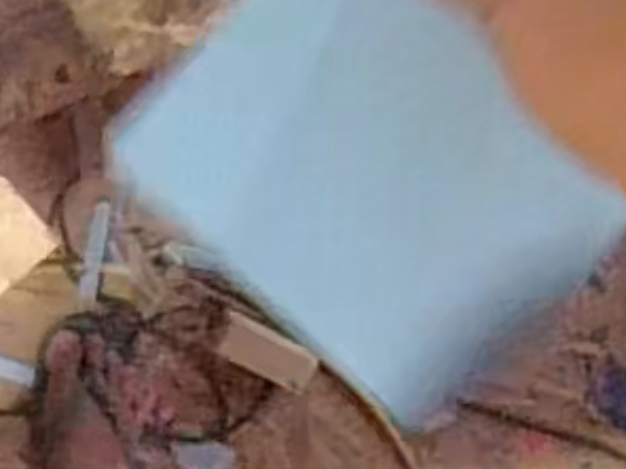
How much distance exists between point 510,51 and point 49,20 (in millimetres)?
168

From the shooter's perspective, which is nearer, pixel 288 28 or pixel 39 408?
pixel 288 28

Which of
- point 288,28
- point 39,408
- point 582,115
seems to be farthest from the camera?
point 39,408

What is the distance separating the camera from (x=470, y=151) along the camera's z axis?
0.383 m

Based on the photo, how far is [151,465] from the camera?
4.056ft

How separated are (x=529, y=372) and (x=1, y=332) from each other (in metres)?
0.562

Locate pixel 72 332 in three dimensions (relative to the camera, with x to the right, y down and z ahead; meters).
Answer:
(-0.233, 0.096, 1.202)

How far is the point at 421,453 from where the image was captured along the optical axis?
1296 mm

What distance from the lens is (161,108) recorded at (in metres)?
0.358

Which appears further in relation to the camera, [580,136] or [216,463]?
[216,463]

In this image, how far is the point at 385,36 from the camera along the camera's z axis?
14.68 inches

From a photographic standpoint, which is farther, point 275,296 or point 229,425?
point 229,425

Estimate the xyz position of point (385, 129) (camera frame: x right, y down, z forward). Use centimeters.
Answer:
(2.2, -3.2, 37.9)

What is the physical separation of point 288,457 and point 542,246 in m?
0.925

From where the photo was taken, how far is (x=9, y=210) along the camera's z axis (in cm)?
36.4

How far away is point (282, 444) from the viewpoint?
1278 millimetres

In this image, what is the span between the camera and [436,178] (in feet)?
1.256

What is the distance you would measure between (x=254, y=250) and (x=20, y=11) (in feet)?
0.404

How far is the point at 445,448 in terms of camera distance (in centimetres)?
129.5

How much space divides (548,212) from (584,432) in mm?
1037

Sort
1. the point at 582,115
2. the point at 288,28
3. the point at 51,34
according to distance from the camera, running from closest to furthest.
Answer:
the point at 582,115, the point at 288,28, the point at 51,34

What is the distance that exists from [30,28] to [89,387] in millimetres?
835

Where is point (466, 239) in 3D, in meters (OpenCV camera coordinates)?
(0.046, 0.001, 0.385)
